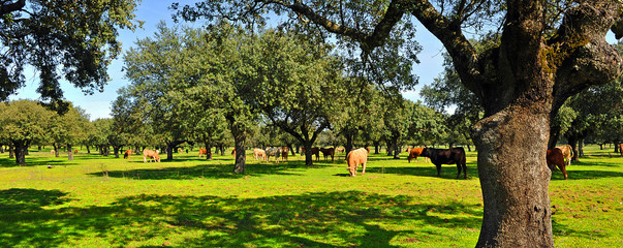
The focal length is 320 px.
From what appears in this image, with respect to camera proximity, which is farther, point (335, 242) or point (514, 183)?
point (335, 242)

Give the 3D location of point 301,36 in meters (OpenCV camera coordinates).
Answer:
(-0.35, -2.99, 11.01)

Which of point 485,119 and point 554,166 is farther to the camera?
point 554,166

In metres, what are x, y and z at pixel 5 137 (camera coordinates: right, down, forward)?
(-36.58, 1.67, 38.41)

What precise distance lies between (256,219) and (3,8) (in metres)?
10.1

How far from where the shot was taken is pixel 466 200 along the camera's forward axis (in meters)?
12.9

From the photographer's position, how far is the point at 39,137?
4031 cm

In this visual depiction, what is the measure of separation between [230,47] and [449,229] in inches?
805

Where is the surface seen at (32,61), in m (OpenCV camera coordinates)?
(-11.88, -2.66, 13.67)

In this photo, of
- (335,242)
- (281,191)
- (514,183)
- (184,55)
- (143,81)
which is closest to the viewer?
(514,183)

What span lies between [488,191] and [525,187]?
0.54 metres

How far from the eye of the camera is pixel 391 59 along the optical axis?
10.1m

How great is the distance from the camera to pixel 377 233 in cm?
800

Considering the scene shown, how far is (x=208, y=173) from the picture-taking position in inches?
1053

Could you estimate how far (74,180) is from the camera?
21.9m

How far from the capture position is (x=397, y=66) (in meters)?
10.1

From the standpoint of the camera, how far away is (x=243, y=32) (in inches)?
454

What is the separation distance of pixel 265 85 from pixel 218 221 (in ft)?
47.4

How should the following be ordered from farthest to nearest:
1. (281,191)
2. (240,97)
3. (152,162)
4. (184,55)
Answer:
(152,162) > (184,55) > (240,97) > (281,191)

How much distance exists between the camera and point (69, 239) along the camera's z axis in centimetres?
733

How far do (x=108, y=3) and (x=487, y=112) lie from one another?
44.4ft

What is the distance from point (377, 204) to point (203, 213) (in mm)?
6283

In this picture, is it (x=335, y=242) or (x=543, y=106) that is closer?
(x=543, y=106)
